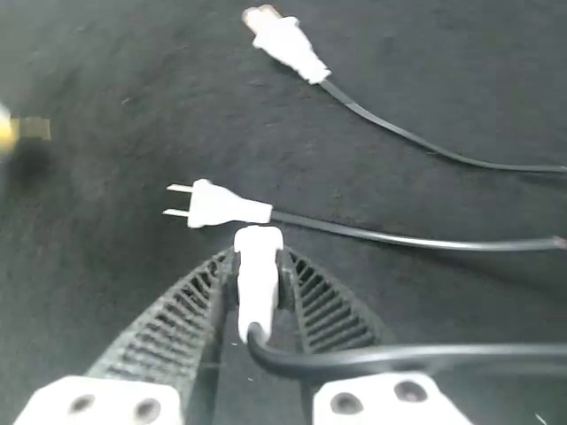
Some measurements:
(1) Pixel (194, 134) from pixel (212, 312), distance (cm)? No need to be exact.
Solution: 14
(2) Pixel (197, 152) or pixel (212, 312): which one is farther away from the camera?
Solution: pixel (197, 152)
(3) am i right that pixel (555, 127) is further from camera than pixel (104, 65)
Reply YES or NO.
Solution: NO
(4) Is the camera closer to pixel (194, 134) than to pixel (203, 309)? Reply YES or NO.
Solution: NO
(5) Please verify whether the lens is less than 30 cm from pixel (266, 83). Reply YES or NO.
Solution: YES
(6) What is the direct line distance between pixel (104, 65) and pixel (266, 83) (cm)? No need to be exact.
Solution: 10
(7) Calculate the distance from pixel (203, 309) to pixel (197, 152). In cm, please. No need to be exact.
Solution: 13
